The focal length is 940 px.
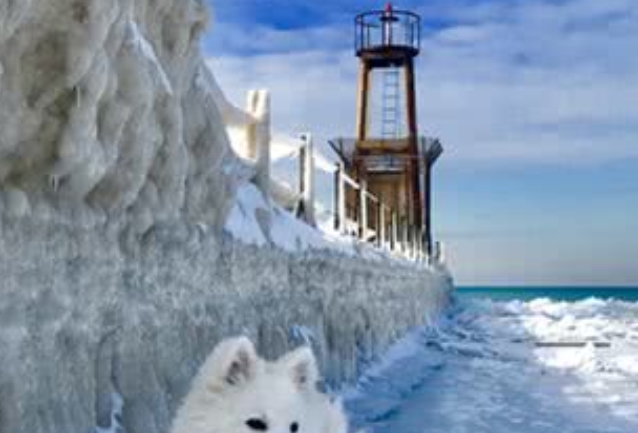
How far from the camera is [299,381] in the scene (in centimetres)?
329

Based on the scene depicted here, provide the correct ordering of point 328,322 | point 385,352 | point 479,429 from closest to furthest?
point 479,429
point 328,322
point 385,352

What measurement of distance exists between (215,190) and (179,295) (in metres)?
1.53

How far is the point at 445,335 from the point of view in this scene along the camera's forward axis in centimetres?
3296

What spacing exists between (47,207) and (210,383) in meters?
3.57

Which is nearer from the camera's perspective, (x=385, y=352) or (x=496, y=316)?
(x=385, y=352)

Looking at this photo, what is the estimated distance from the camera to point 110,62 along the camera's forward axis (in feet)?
23.1

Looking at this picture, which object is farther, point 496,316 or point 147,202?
point 496,316

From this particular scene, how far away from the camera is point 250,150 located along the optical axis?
46.0 ft

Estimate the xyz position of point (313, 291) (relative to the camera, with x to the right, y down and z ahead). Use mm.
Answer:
(-86, 1279, 16081)

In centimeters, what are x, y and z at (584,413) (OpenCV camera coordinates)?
(413, 305, 1444)

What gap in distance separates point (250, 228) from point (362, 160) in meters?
28.9

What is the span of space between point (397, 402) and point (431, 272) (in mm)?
23050

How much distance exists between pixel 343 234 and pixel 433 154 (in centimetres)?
2165

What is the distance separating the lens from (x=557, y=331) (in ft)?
117

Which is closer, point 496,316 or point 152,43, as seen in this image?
point 152,43

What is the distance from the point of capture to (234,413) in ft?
10.4

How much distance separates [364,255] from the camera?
21.4 meters

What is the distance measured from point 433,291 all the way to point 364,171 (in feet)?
19.6

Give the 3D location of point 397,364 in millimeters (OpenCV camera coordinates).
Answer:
(1839, 3451, 21781)

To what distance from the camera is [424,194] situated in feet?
137

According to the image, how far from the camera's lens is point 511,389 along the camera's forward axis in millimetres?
17790

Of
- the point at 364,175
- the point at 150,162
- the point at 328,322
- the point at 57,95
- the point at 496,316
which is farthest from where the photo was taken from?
the point at 496,316
